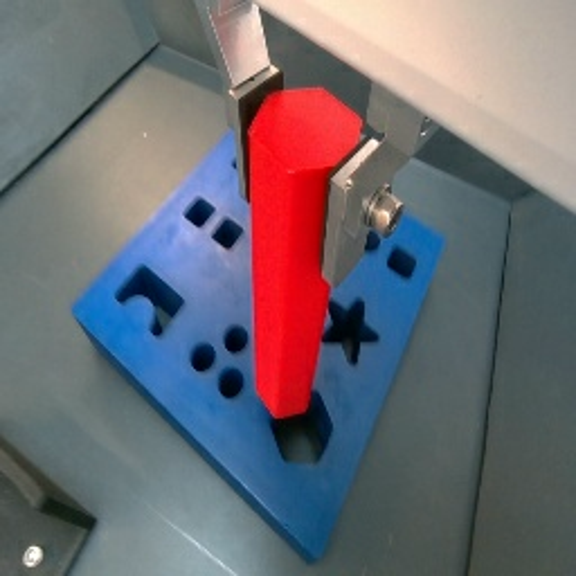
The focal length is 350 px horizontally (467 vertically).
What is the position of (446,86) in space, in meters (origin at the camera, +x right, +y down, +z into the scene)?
(0.033, -0.030, 0.069)

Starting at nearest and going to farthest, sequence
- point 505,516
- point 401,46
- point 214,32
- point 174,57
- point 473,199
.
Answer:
point 401,46
point 214,32
point 505,516
point 473,199
point 174,57

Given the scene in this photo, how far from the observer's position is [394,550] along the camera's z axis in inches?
10.07

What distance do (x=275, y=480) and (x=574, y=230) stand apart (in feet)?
1.07

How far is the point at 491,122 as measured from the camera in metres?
0.07

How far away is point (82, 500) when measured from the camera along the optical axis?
26.3 cm

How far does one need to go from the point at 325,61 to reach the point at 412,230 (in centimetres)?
21.5

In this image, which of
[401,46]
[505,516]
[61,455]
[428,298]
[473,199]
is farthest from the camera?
[473,199]

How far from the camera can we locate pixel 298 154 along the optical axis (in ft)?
0.38

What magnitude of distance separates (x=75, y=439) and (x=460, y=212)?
1.376 feet

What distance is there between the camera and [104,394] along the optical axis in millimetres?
297

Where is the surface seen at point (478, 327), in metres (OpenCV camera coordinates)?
(0.190, 0.029, 0.337)

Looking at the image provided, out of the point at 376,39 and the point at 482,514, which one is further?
the point at 482,514

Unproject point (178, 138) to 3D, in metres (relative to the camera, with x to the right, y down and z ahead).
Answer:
(-0.128, -0.140, 0.436)

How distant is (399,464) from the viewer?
281 millimetres

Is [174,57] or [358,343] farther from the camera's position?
[174,57]

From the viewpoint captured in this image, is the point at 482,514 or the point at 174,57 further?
the point at 174,57

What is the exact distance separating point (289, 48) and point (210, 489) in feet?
1.29

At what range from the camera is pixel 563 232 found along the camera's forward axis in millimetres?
333

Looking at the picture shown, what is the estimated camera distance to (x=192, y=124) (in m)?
0.45

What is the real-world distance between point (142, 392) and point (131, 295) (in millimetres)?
64

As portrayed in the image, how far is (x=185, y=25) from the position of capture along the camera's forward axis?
49.2 centimetres

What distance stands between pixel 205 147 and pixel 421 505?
36.3cm
